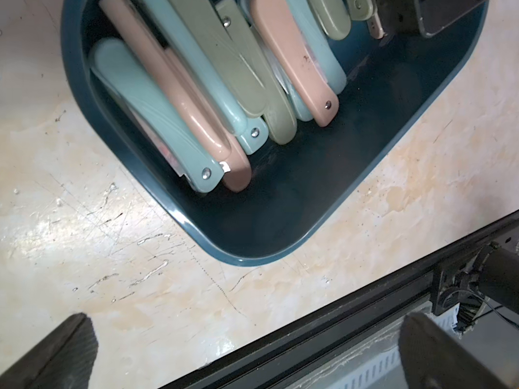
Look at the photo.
distance from fingertips to the dark teal storage box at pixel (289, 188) - 121mm
